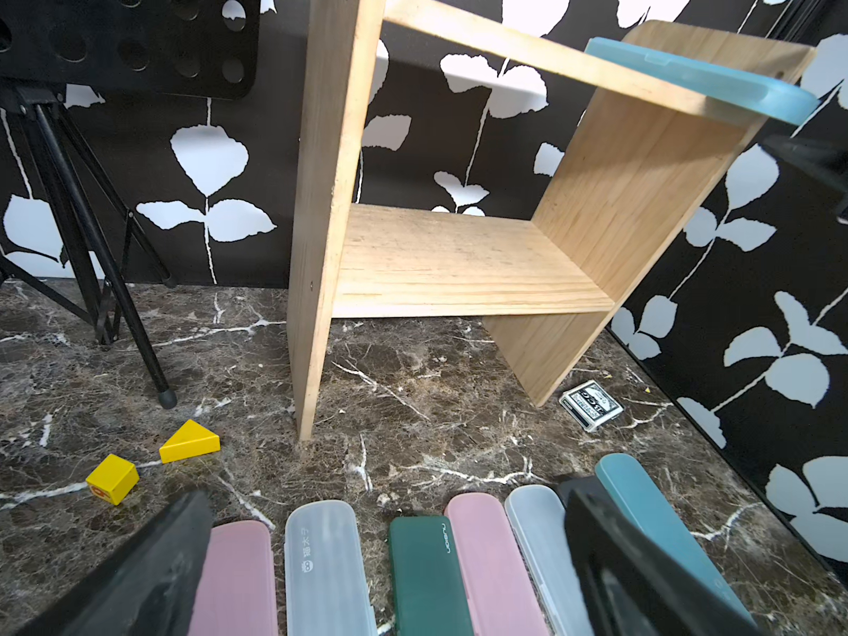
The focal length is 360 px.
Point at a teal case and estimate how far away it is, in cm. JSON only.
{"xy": [431, 606], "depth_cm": 34.0}
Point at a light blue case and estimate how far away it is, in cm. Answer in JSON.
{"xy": [760, 94], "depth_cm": 26.6}
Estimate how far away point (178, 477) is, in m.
0.385
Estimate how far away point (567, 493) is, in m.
0.456
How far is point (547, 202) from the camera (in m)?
0.568
